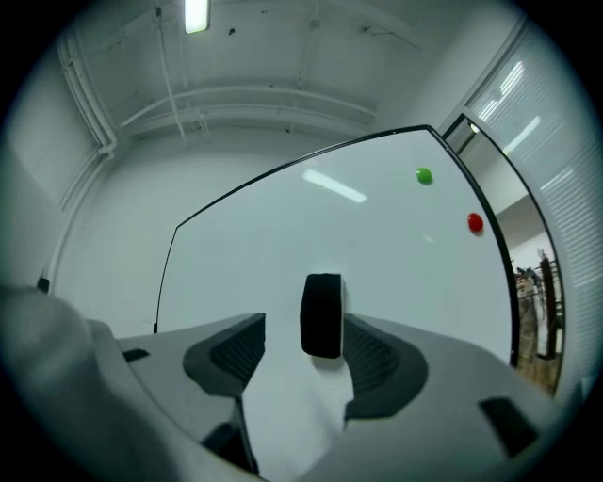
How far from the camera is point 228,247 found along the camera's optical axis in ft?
1.209

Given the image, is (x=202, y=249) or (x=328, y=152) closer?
(x=328, y=152)

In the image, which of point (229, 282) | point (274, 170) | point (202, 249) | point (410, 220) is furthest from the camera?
point (202, 249)

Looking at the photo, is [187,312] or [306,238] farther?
[187,312]

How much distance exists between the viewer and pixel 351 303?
0.619 feet

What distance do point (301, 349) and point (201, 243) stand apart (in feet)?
1.598

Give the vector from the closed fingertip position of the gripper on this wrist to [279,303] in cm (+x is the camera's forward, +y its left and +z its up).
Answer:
(13.4, 3.5, -5.8)

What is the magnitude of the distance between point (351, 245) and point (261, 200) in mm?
270

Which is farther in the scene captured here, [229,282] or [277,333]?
[229,282]

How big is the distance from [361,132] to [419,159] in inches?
83.97

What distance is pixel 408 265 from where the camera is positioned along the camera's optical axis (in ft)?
0.562

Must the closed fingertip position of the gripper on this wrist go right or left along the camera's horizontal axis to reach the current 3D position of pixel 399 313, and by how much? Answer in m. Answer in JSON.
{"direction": "right", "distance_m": 0.135}

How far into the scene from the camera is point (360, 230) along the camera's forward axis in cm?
22.3

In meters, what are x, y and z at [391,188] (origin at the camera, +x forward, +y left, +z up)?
(0.222, -0.159, 0.094)

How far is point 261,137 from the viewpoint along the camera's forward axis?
170.0 cm

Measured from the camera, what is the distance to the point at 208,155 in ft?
4.598

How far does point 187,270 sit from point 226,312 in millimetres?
307

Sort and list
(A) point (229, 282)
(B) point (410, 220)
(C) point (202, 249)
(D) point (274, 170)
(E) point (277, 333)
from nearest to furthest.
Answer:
(B) point (410, 220) < (E) point (277, 333) < (A) point (229, 282) < (D) point (274, 170) < (C) point (202, 249)

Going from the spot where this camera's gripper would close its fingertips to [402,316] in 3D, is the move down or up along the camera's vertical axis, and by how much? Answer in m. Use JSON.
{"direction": "down", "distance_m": 0.046}

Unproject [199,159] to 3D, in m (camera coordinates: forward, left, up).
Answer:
(1.355, 1.248, 0.992)

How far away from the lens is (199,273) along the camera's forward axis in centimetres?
40.1

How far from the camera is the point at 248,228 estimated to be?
355mm

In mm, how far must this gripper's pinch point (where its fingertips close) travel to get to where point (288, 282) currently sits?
143

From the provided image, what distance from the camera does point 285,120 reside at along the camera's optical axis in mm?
1533

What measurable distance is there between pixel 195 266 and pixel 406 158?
0.670 m

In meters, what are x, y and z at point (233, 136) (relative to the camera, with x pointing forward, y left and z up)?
(1.605, 0.971, 1.479)

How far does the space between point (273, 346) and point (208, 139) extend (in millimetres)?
2309
